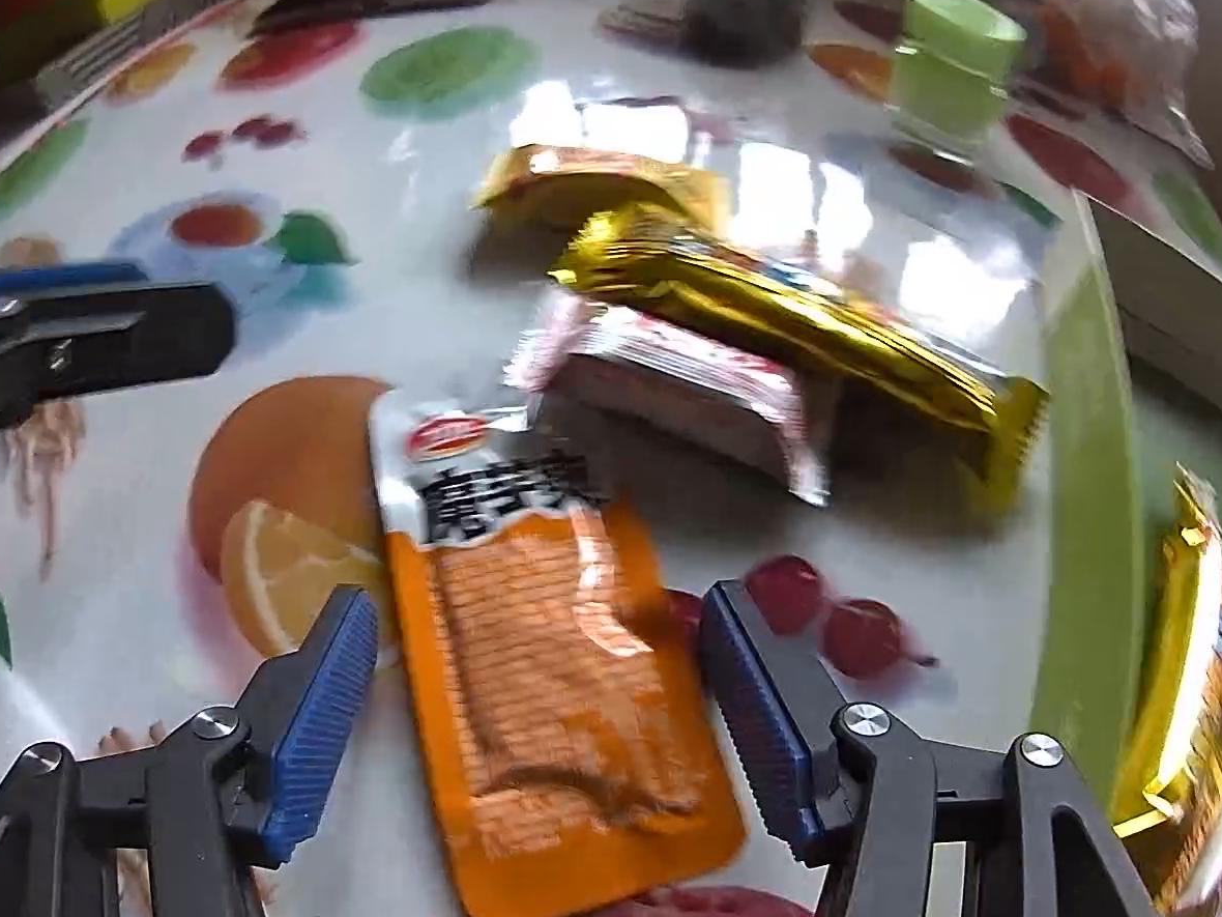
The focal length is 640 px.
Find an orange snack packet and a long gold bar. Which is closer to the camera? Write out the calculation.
Orange snack packet: at (557, 656), depth ≈ 11.3 cm
Long gold bar: at (795, 324), depth ≈ 13.4 cm
Compare the depths: 11.3 < 13.4
Closer: orange snack packet
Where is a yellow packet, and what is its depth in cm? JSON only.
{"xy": [597, 179], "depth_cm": 17.3}
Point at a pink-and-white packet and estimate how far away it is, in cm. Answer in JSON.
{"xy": [692, 387], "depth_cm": 13.0}
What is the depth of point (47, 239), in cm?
22.3
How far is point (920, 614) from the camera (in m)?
0.116
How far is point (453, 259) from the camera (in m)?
0.184
